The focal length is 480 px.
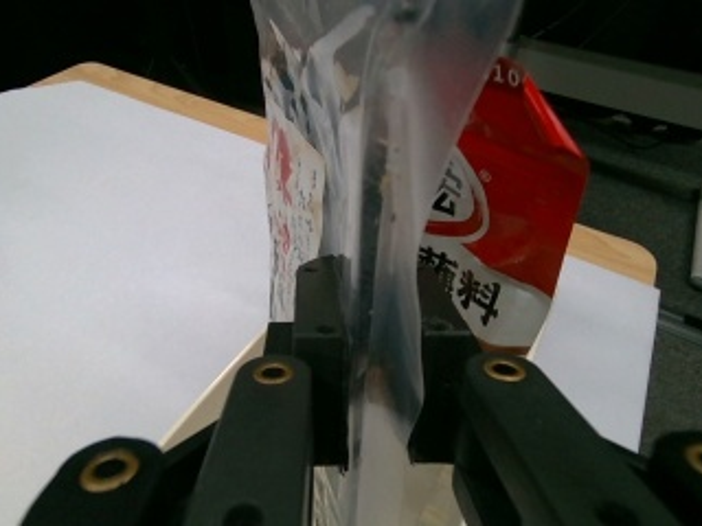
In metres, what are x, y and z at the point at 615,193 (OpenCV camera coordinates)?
(0.894, -0.235, 1.670)

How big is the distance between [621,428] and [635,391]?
3.5cm

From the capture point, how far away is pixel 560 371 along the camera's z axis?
1.155ft

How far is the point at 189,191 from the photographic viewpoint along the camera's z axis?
0.468 m

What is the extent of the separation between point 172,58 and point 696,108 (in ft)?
5.347

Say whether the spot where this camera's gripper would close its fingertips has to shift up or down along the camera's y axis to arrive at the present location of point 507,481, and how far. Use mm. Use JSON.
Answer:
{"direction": "down", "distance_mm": 20}

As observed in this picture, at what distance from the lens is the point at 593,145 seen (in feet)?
6.164

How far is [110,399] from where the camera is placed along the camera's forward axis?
30.8 cm

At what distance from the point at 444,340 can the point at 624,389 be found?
0.328 metres

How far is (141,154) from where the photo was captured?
0.508 metres

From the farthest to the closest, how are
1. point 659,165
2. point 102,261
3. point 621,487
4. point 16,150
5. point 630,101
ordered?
1. point 659,165
2. point 630,101
3. point 16,150
4. point 102,261
5. point 621,487

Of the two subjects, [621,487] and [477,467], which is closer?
[621,487]

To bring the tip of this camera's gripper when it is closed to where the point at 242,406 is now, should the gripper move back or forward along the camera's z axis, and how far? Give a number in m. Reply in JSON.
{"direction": "back", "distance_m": 0.050}

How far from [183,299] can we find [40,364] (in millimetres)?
108

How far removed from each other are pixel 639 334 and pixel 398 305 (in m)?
0.374

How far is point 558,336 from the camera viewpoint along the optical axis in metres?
0.374

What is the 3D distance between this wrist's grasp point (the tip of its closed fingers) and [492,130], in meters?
0.099

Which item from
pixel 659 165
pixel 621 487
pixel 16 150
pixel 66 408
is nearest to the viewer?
pixel 621 487

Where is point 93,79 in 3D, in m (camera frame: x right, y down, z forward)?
(-0.371, -0.264, 0.660)

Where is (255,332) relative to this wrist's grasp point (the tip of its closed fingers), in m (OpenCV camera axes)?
(-0.074, 0.046, 0.243)

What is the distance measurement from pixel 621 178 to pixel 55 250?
1824mm

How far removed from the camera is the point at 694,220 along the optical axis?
159.6 cm

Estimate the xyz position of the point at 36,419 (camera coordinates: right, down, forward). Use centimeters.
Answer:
(-20.4, 10.2, 29.4)

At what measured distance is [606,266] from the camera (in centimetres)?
46.0

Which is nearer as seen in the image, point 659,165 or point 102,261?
point 102,261

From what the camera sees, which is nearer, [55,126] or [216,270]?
[216,270]

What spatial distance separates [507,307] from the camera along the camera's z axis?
0.230 m
